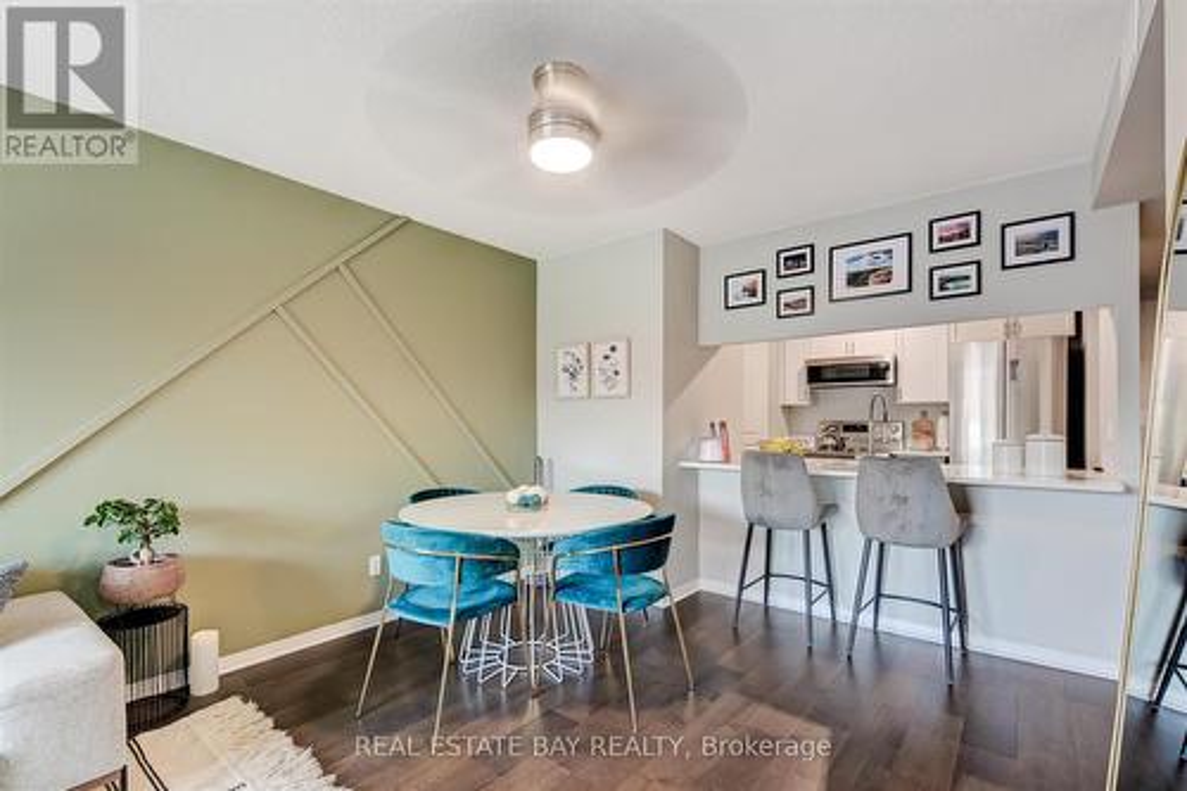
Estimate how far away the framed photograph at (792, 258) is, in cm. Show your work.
Edge pixels: (775, 261), (814, 261)
Real span ≈ 25.1 cm
Apparent span = 814 - 775 = 39 px
Focal length ≈ 540 px
Depth = focal length × real span / apparent span = 540 × 25.1 / 39 = 347.5 cm
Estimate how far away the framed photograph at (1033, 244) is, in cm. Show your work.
Edge pixels: (1000, 246), (1075, 235)
Real span ≈ 37.0 cm
Apparent span = √((1075 - 1000)² + (246 - 235)²) = 76 px
Depth = focal length × real span / apparent span = 540 × 37.0 / 76 = 262.9 cm
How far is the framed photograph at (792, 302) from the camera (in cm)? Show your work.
Edge pixels: (775, 302), (814, 302)
Real span ≈ 24.7 cm
Apparent span = 814 - 775 = 39 px
Depth = focal length × real span / apparent span = 540 × 24.7 / 39 = 342.0 cm
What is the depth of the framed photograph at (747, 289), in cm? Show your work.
Edge pixels: (723, 289), (766, 289)
Real span ≈ 29.0 cm
Apparent span = 766 - 723 = 43 px
Depth = focal length × real span / apparent span = 540 × 29.0 / 43 = 364.2 cm
